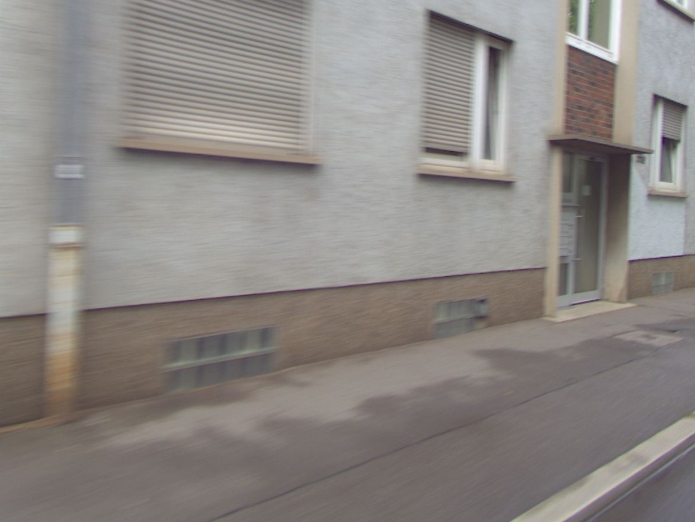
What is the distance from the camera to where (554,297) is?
8.48m

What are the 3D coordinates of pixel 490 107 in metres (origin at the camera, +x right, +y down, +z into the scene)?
(1.69, -1.76, 7.61)

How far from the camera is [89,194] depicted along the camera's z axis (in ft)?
12.8

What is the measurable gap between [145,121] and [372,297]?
2.73 metres

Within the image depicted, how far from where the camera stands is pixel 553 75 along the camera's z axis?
8.14m

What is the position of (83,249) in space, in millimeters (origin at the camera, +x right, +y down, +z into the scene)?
(-1704, -63, 3884)

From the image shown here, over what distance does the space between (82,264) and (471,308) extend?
14.9ft

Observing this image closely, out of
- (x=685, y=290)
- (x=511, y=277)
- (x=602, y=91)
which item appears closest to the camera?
(x=511, y=277)

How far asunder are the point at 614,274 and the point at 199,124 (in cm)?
778

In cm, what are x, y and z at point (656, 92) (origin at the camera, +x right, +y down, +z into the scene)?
(495, -264, 1060)

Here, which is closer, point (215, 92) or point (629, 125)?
point (215, 92)

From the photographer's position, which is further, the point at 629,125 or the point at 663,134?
the point at 663,134

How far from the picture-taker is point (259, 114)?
4.95 m

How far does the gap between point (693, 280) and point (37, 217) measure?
12.1 m

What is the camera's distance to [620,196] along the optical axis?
33.1ft

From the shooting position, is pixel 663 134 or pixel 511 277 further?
pixel 663 134

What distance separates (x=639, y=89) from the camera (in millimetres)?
10052

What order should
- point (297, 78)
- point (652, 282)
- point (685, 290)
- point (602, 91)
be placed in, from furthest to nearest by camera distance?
point (685, 290)
point (652, 282)
point (602, 91)
point (297, 78)

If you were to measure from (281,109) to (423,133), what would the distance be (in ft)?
5.89

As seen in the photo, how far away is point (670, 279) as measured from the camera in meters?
11.6

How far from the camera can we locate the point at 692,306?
32.2 ft

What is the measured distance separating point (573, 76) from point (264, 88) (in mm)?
5571

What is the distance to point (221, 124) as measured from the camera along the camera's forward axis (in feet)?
15.2
